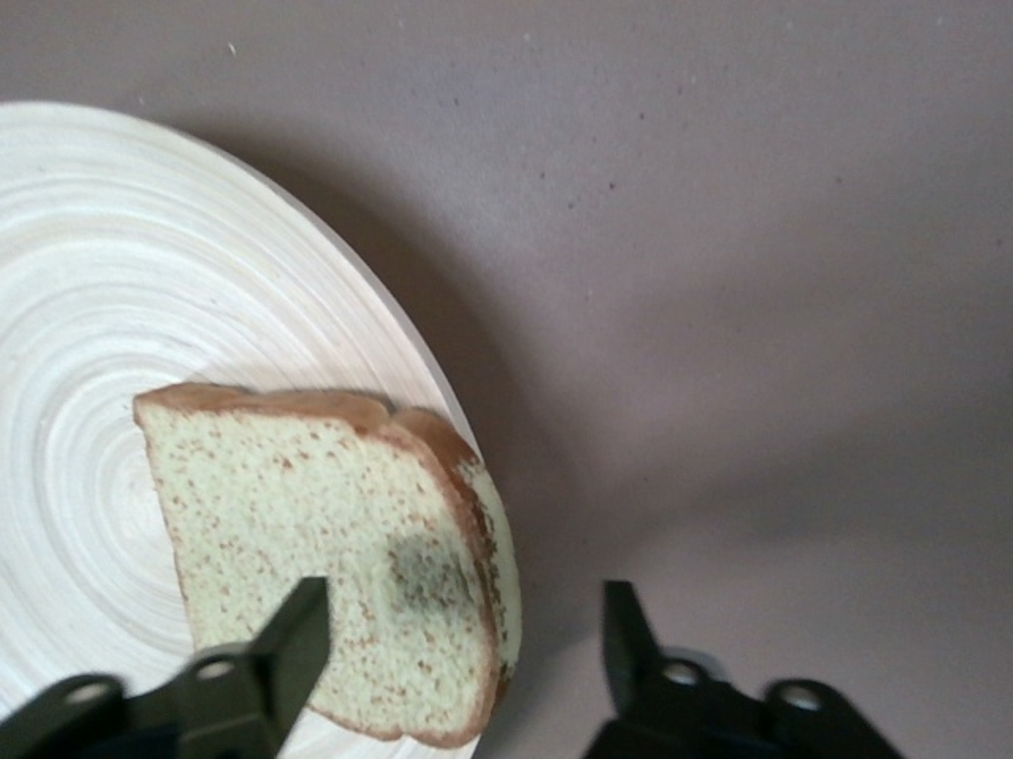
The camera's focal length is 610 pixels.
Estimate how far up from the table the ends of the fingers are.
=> 6.2 cm
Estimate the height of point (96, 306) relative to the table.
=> 2.1 cm
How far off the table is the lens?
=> 20.0 cm
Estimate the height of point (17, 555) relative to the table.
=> 2.0 cm
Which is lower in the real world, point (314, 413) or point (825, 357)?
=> Point (825, 357)
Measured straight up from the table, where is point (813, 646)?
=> 0.0 cm
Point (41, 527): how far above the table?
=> 1.8 cm
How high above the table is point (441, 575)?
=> 5.5 cm
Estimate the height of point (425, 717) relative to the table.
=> 5.2 cm
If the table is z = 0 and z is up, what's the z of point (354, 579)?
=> 4.8 cm
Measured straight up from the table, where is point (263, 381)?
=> 2.3 cm
